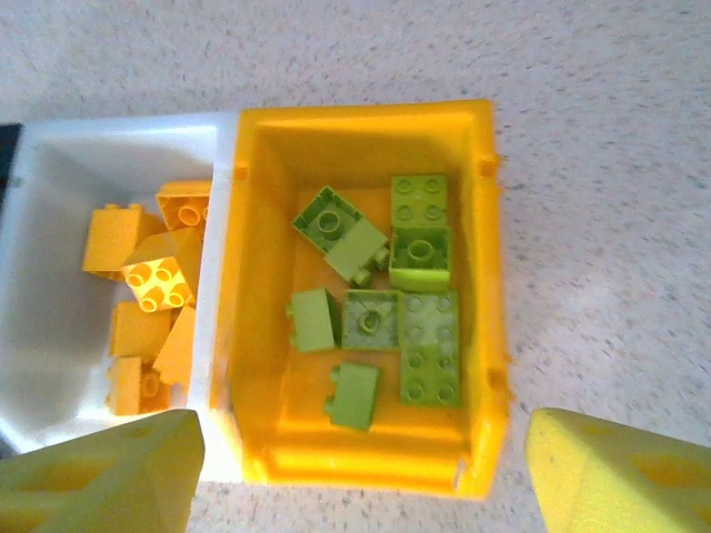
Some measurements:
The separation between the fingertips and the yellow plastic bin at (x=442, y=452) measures 0.123 m.
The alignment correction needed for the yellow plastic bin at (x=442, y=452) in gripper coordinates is 0.038 m to the right and 0.091 m down.
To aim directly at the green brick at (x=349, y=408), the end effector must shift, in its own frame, down.
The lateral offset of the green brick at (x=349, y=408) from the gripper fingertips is 0.006 m to the left.
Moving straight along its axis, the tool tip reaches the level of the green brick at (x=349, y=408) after 0.094 m.
